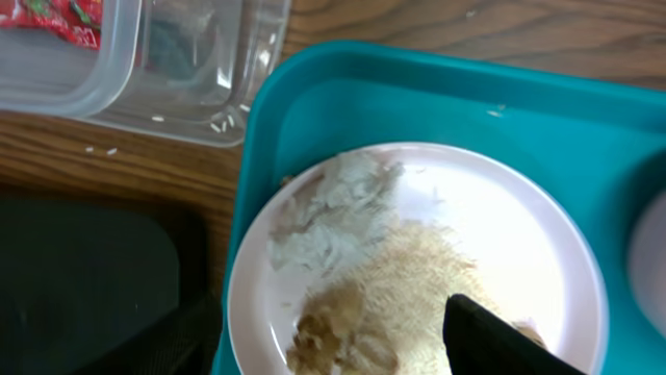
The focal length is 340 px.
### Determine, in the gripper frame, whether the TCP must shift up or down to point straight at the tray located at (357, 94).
Move the gripper up.

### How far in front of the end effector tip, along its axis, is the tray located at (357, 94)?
I'd say 0.109 metres.

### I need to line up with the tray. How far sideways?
Should be 0.013 metres to the right.

